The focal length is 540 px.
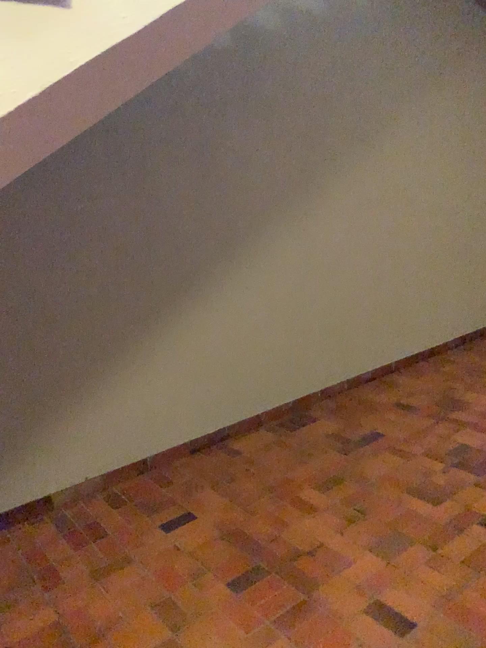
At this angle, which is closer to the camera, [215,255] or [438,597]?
[438,597]

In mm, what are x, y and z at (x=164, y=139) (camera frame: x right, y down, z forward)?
(-468, -1076, 3283)

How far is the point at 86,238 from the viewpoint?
3061 mm

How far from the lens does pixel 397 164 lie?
4.58m

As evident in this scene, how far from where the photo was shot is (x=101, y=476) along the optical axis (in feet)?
10.8

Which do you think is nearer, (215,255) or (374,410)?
(215,255)

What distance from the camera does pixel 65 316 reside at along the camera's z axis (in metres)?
3.04

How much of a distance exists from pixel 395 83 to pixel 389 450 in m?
2.97

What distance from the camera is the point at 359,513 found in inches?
107

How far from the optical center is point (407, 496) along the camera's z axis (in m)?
2.84

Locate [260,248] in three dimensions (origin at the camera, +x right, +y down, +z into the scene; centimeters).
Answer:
(13, -49, 382)

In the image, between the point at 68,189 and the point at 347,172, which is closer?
the point at 68,189

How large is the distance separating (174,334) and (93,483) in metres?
1.03

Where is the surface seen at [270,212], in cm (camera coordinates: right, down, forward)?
(20, -74, 384)

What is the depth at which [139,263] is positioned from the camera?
10.8 ft

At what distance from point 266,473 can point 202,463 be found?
0.44 meters

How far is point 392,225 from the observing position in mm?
4625

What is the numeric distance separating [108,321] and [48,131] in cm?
185

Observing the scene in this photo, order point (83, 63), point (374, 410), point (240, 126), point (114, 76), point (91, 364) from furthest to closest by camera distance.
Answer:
point (374, 410), point (240, 126), point (91, 364), point (114, 76), point (83, 63)

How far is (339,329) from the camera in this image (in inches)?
173

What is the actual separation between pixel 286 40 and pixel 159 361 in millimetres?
2352

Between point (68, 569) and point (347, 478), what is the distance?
1.52m

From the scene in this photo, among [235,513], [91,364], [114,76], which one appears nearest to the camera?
[114,76]
